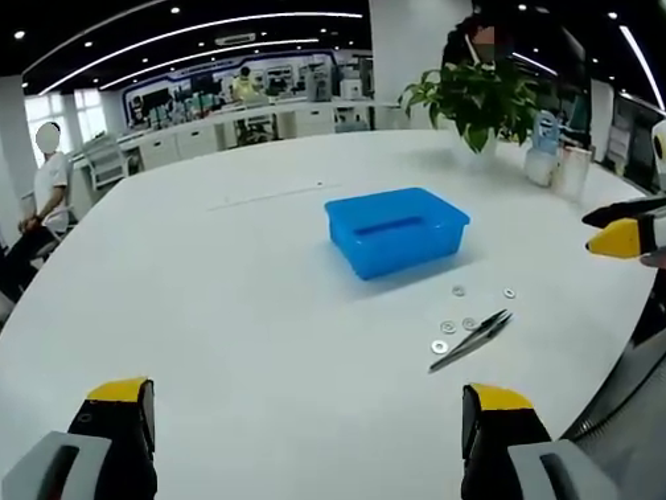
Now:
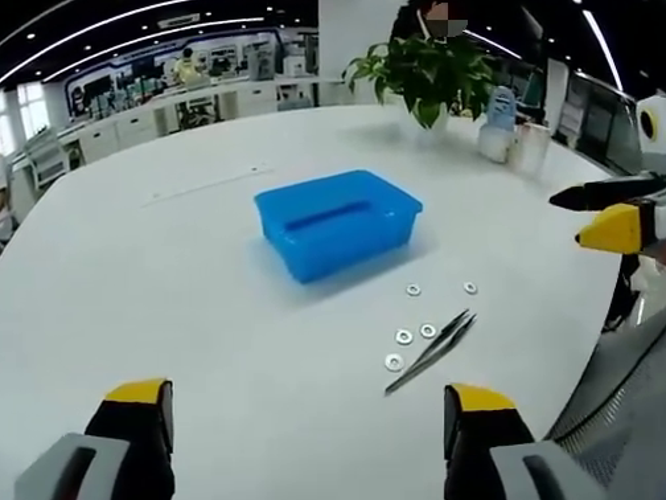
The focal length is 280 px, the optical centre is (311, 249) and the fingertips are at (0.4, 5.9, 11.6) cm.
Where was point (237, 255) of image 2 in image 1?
[303, 256]
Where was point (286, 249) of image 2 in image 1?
[350, 251]
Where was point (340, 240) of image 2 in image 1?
[398, 243]
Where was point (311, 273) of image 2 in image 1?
[371, 272]
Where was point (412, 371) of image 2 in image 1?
[453, 355]
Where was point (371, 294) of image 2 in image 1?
[423, 292]
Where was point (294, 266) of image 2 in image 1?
[357, 266]
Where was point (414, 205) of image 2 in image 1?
[462, 218]
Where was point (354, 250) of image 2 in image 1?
[410, 254]
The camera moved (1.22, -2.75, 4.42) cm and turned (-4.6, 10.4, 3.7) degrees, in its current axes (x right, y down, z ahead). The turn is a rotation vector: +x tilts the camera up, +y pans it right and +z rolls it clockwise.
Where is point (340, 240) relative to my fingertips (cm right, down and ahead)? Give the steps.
In image 1: (398, 243)
Lens distortion: small
Without the rotation = (398, 243) rotated by (4.6, -10.4, -3.7) degrees = (344, 217)
Shift in y = 217 - 240 = -23 px
Pixels from centre = 217 - 249 = -32 px
Depth = (focal length × move down - pixels from centre × move ahead) / shift = (280 × (-2.75) - (-32) × 4.42) / (-23) = (-770 - (-141.44)) / (-23) = -628.56 / (-23) = 27.3 cm
Right of the camera = (x - centre x) × depth / focal length = (340 - 311) × 27.3 / 280 = 2.8 cm
Down from the camera = (y - centre y) × depth / focal length = (240 - 249) × 27.3 / 280 = -0.9 cm
Offset = (right, down, depth) - fingertips = (2.8, -0.9, 27.3) - (0.4, 5.9, 11.6) = (2.4, -6.8, 15.7) cm
Would the fingertips close on that exact spot? no
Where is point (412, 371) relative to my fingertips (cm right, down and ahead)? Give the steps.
In image 1: (453, 355)
Lens distortion: large, but it has little effect on this depth
Without the rotation = (453, 355) rotated by (4.6, -10.4, -3.7) degrees = (396, 317)
Shift in y = 317 - 371 = -54 px
Pixels from centre = 317 - 249 = 68 px
Depth = (focal length × move down - pixels from centre × move ahead) / shift = (280 × (-2.75) - 68 × 4.42) / (-54) = (-770 - 300.56) / (-54) = -1070.56 / (-54) = 19.8 cm
Right of the camera ≈ 8.1 cm
Down from the camera ≈ 9.8 cm
Offset = (right, down, depth) - fingertips = (8.1, 9.8, 19.8) - (0.4, 5.9, 11.6) = (7.7, 3.9, 8.2) cm
Would the fingertips close on that exact spot? no
